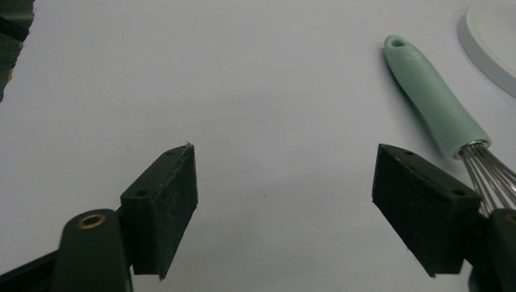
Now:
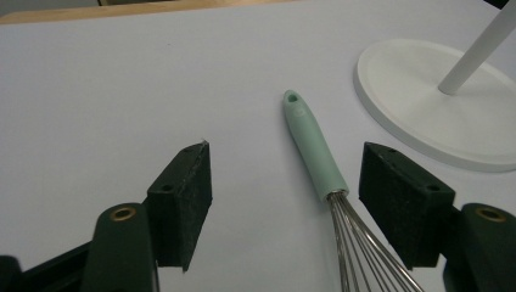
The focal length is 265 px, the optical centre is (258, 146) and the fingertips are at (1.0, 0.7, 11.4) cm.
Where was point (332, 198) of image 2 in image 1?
[466, 152]
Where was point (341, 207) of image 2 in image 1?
[480, 161]
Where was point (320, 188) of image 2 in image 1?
[445, 141]
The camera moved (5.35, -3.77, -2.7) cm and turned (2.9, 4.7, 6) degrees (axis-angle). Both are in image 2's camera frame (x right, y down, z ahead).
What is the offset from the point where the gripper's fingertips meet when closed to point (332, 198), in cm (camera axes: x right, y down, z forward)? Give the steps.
In image 1: (466, 152)
Lens distortion: small
Without the rotation = (466, 152) rotated by (-2.9, -4.7, -6) degrees = (433, 145)
Shift in x = 433 - 332 = 101 px
Pixels from centre = 433 - 258 = 175 px
Depth = (focal length * move right - pixels from centre * move ahead) / shift = (265 * 5.35 - 175 * (-2.7)) / 101 = (1417.75 - (-472.5)) / 101 = 1890.25 / 101 = 18.7 cm
Right of the camera = (x - centre x) * depth / focal length = (332 - 258) * 18.7 / 265 = 5.2 cm
Down from the camera = (y - centre y) * depth / focal length = (198 - 146) * 18.7 / 265 = 3.7 cm
Offset = (right, down, depth) - fingertips = (5.2, 3.7, 18.7) - (1.0, 0.7, 11.4) = (4.2, 3.0, 7.3) cm
Would closing now pinch that exact spot? no
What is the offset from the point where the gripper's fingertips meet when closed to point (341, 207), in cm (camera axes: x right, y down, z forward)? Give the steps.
In image 1: (480, 161)
Lens distortion: small
Without the rotation = (480, 161) rotated by (-2.9, -4.7, -6) degrees = (447, 152)
Shift in x = 447 - 341 = 106 px
Pixels from centre = 447 - 258 = 189 px
Depth = (focal length * move right - pixels from centre * move ahead) / shift = (265 * 5.35 - 189 * (-2.7)) / 106 = (1417.75 - (-510.3)) / 106 = 1928.05 / 106 = 18.2 cm
Right of the camera = (x - centre x) * depth / focal length = (341 - 258) * 18.2 / 265 = 5.7 cm
Down from the camera = (y - centre y) * depth / focal length = (207 - 146) * 18.2 / 265 = 4.2 cm
Offset = (right, down, depth) - fingertips = (5.7, 4.2, 18.2) - (1.0, 0.7, 11.4) = (4.7, 3.5, 6.8) cm
Would closing now pinch that exact spot? no
